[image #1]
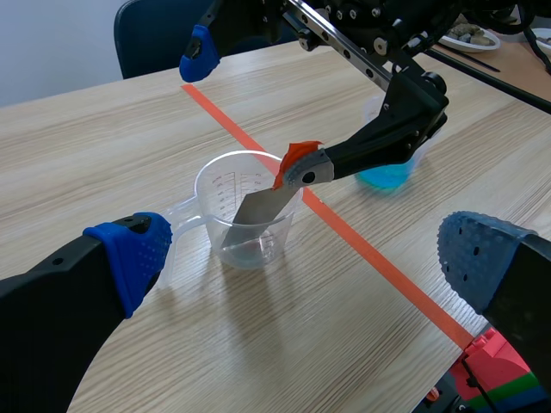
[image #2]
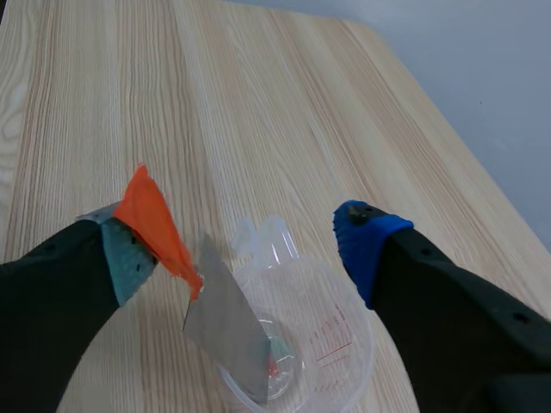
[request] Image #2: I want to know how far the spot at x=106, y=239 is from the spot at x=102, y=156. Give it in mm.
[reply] 253
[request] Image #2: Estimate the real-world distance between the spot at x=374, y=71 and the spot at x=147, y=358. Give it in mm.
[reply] 527
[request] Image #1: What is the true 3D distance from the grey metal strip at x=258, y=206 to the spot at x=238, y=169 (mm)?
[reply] 83
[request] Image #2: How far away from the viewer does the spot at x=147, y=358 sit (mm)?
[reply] 235
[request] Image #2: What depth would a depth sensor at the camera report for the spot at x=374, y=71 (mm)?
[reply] 560
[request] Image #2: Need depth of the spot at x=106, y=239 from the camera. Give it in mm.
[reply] 103
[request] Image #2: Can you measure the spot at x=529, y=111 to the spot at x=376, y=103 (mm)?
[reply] 407
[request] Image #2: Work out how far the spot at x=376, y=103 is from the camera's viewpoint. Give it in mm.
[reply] 504
